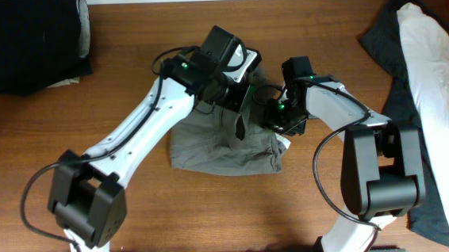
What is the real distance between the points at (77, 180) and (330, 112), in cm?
41.4
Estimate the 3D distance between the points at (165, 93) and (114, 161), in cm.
12.5
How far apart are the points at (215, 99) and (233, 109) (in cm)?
4.4
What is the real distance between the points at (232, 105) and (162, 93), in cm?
21.0
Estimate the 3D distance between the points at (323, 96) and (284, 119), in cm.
20.0
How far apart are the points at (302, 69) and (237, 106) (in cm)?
18.4
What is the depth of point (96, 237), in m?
0.463
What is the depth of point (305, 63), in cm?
77.2
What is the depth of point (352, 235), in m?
0.576
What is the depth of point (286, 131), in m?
0.853
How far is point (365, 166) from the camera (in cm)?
48.6
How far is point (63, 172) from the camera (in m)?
0.446
